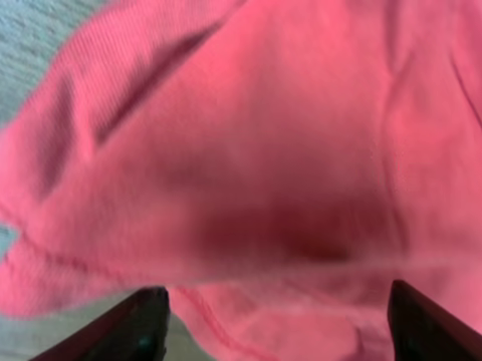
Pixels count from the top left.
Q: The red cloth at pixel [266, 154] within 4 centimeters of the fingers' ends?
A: no
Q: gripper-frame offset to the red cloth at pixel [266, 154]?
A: left 0.5 centimeters, up 2.8 centimeters, forward 4.1 centimeters
